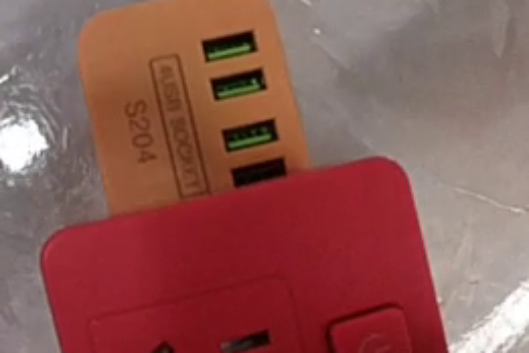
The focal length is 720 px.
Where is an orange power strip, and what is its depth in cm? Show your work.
Location: (191, 104)
Edge pixels: (92, 118), (286, 73)
Apparent span = √((286 - 92)² + (118 - 73)²) = 199 px
Physical span ≈ 4.7 cm
Distance from the camera = focal length × physical span / apparent span = 720 × 4.7 / 199 = 17.0 cm
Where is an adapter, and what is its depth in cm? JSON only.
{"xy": [254, 337], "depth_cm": 10.2}
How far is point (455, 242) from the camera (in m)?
0.20
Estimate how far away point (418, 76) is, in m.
0.21
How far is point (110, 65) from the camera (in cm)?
16.5
